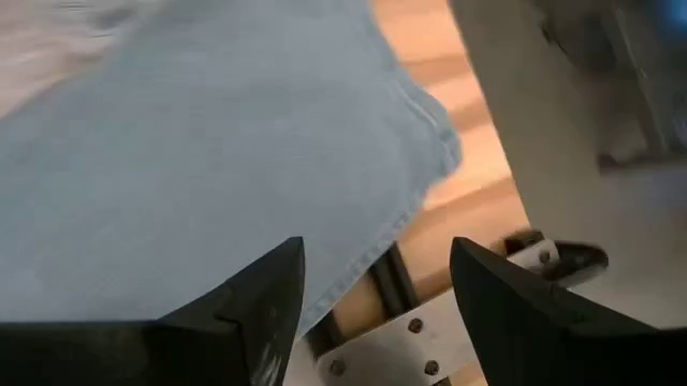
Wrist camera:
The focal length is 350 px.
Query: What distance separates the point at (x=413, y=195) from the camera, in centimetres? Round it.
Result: The depth is 25 cm.
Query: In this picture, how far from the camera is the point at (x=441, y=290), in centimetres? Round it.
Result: It's roughly 25 cm from the lens.
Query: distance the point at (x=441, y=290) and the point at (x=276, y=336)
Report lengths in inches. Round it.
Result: Straight line: 8 in.
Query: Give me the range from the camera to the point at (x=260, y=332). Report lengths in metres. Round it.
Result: The depth is 0.06 m.
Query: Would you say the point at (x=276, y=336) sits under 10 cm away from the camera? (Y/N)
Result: Y.
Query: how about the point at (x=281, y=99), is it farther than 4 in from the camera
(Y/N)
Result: Y.
